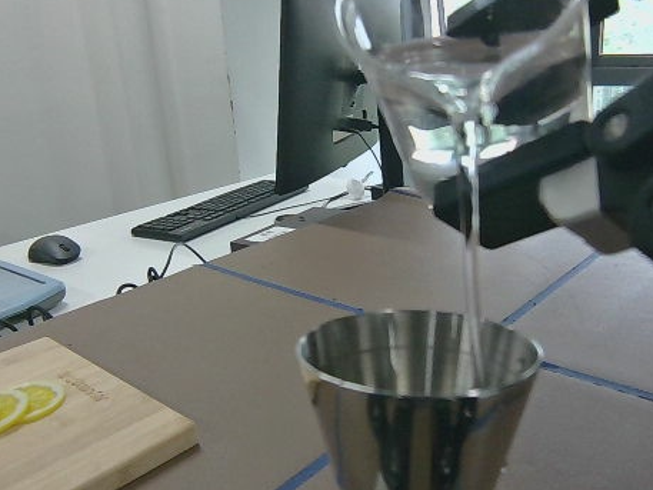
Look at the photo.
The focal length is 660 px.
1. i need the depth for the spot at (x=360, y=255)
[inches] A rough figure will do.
Roughly 33in.
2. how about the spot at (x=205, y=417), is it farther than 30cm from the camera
Yes.
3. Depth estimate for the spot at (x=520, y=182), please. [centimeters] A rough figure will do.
Roughly 16cm.
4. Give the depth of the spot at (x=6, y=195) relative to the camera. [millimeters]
Roughly 2575mm.
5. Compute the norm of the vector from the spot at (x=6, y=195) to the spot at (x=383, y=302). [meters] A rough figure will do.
Roughly 2.27m.
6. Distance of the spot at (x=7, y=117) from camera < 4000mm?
Yes.
